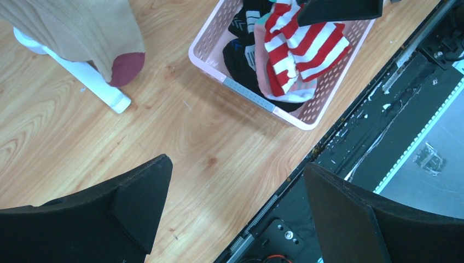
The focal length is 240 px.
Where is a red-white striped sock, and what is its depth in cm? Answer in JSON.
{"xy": [306, 49], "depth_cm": 31.6}
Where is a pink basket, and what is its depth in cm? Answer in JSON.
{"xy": [213, 38], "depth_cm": 38.1}
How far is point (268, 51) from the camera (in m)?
0.340
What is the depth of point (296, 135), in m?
0.417
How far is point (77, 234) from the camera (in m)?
0.065
